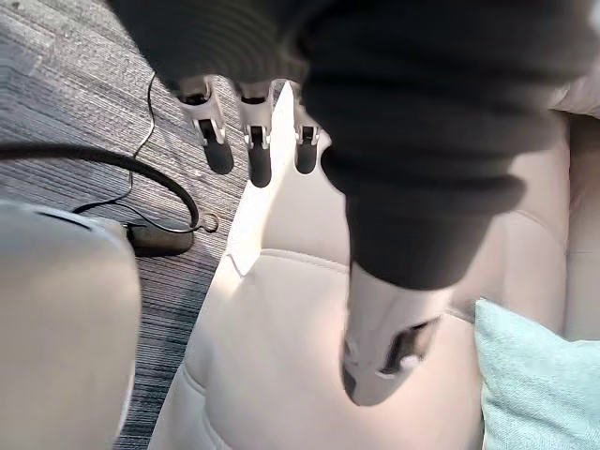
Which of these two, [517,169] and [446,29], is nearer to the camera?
[446,29]

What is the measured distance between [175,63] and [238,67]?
0.018 meters

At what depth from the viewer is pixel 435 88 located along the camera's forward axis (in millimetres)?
51

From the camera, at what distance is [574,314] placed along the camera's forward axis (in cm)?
47.8

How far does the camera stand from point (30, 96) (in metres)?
0.470

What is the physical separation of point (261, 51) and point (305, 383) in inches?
10.61

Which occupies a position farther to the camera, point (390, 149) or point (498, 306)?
point (498, 306)

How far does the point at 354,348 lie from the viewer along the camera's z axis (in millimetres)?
86

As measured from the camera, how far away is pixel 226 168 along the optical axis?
0.549 ft

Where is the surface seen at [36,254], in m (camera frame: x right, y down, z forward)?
(-0.169, 0.014, 0.176)

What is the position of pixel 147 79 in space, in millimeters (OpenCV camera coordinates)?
(-312, -300, 558)

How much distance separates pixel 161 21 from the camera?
0.066 metres

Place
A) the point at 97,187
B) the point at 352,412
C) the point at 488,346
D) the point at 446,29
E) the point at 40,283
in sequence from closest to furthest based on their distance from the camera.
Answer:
the point at 446,29, the point at 40,283, the point at 352,412, the point at 488,346, the point at 97,187

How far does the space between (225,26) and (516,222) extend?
0.447 metres

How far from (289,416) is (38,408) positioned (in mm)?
183

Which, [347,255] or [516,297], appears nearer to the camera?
[347,255]

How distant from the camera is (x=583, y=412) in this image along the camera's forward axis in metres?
0.281

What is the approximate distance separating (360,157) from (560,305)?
1.834 feet

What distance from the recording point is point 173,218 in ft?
1.876

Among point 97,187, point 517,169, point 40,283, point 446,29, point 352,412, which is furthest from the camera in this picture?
point 97,187

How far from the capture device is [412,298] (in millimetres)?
71

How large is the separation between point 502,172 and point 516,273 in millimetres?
405

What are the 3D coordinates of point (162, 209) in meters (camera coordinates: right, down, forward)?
(-0.286, -0.046, 0.563)
